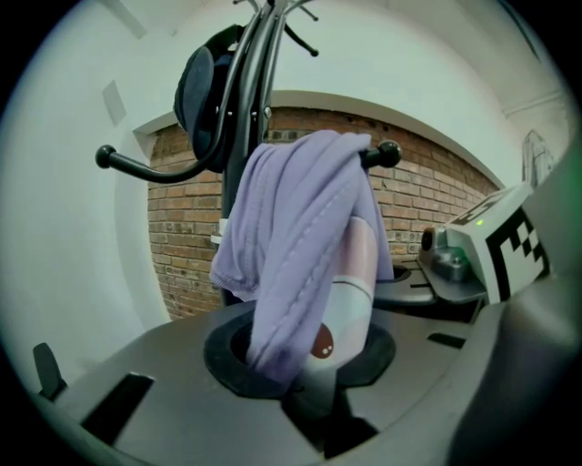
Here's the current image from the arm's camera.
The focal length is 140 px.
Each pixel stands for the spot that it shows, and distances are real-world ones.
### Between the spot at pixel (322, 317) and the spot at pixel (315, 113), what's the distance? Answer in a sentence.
The vector from the spot at pixel (322, 317) to the spot at pixel (315, 113) has a length of 0.696 meters.

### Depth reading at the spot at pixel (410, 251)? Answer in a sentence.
In this image, the depth of the spot at pixel (410, 251) is roughly 0.567 meters.

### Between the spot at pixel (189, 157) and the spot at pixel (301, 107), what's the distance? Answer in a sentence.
Between the spot at pixel (189, 157) and the spot at pixel (301, 107), the distance is 0.547 meters.

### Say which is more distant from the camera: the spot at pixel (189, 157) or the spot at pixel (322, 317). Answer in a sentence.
Of the spot at pixel (189, 157) and the spot at pixel (322, 317), the camera is farther from the spot at pixel (189, 157).

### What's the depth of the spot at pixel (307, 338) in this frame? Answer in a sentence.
The range from the camera to the spot at pixel (307, 338) is 0.064 meters.

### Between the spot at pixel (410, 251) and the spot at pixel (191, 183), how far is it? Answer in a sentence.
The direct distance between the spot at pixel (191, 183) and the spot at pixel (410, 251) works out to 1.105 meters.

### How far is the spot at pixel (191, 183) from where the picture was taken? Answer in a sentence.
The distance between the lens and the spot at pixel (191, 183) is 0.523 meters.

